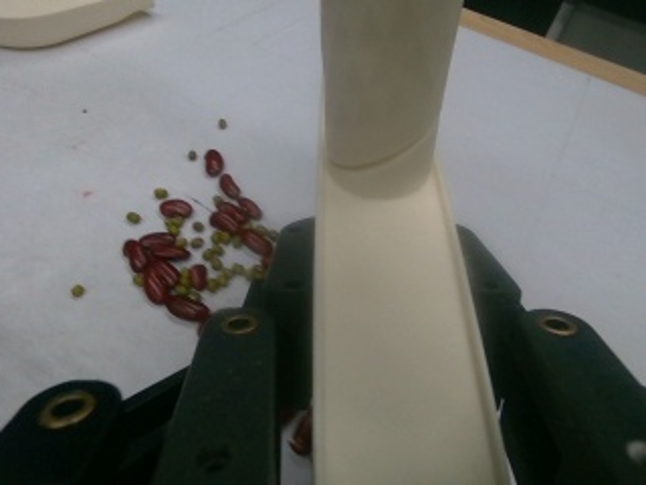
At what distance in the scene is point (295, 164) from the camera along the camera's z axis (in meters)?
0.224

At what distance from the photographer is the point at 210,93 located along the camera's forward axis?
255 millimetres

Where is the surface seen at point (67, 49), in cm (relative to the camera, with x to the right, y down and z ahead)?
(-15.3, -11.6, 26.6)

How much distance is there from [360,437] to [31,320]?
0.459 feet

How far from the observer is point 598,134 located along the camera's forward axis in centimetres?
28.2

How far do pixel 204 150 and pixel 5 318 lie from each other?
11.2 cm

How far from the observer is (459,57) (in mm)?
327

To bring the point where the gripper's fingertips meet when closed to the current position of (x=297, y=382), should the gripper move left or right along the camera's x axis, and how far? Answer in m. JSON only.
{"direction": "left", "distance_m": 0.017}

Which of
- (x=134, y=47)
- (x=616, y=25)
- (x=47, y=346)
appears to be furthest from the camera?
(x=616, y=25)

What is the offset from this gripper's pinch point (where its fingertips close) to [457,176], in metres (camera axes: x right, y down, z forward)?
(0.060, -0.042, 0.122)

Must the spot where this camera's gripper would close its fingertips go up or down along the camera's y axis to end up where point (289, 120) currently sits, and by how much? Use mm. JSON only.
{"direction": "up", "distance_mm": 75}

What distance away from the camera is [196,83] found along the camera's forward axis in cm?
26.0

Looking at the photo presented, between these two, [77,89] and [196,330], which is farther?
[77,89]

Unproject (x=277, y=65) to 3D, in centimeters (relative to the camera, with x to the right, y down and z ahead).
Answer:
(-2.9, -11.5, 28.6)

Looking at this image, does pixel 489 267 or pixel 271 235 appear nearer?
pixel 489 267

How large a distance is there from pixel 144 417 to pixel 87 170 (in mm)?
170

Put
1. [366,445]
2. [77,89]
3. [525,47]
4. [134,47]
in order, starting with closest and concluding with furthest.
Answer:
1. [366,445]
2. [77,89]
3. [134,47]
4. [525,47]

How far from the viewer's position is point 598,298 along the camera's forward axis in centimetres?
19.2

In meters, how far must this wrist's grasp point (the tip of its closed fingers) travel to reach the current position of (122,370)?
0.093

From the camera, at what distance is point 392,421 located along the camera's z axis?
0.211 feet

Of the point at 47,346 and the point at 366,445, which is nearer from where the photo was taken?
the point at 366,445

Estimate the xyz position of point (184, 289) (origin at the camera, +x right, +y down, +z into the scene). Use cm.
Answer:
(-5.2, 1.8, 16.7)

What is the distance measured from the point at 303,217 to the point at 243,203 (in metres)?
0.028

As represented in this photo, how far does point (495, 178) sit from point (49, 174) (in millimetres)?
221

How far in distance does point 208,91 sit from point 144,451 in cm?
22.9

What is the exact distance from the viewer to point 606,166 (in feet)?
0.852

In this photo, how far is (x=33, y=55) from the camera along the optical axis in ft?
0.846
